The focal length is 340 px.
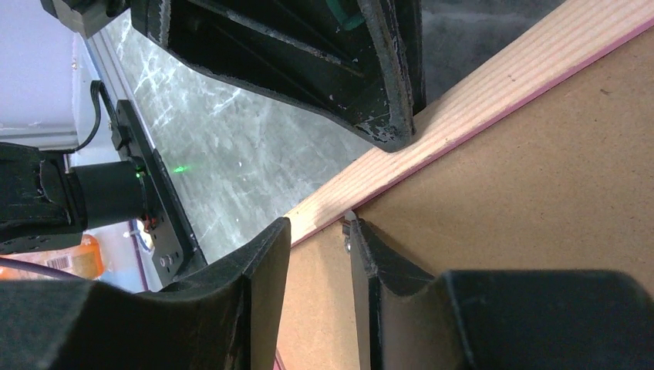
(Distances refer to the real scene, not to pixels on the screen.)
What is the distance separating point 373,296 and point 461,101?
67 millimetres

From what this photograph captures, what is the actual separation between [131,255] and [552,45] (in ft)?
1.720

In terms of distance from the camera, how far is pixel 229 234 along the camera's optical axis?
26.4 cm

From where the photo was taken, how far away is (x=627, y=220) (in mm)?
88

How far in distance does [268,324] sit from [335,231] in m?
0.073

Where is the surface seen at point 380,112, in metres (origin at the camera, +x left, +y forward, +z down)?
(-0.015, 0.105, -0.022)

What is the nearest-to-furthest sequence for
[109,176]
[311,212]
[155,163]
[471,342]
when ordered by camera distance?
[471,342] → [311,212] → [109,176] → [155,163]

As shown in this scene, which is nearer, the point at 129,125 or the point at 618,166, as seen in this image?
the point at 618,166

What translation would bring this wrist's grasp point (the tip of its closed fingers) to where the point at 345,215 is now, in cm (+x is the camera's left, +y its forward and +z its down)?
(-1.2, 0.4, -0.4)

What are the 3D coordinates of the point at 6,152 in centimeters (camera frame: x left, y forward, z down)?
(25.9, 26.2, -2.5)

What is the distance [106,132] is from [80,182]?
14.3 cm

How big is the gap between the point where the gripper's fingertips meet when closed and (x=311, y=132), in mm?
56

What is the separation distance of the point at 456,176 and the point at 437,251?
0.031 metres

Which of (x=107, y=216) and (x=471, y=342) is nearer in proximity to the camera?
(x=471, y=342)

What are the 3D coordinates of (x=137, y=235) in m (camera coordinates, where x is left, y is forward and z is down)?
(0.252, 0.428, 0.067)

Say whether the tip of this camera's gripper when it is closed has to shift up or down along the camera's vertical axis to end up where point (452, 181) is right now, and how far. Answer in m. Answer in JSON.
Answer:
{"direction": "up", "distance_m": 0.019}

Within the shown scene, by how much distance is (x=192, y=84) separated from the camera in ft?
0.865

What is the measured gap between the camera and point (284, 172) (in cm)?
20.2

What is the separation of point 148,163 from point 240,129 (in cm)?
16.9

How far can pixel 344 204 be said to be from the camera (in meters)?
0.146

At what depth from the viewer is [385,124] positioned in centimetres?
10.8

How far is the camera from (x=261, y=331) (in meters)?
0.088

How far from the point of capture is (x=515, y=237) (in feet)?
0.354

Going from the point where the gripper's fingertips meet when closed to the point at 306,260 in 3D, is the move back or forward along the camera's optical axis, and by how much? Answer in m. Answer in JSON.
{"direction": "forward", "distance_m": 0.036}

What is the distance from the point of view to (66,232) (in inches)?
11.07

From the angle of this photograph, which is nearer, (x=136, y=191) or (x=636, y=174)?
(x=636, y=174)

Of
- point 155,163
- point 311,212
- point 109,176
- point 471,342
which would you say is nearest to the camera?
point 471,342
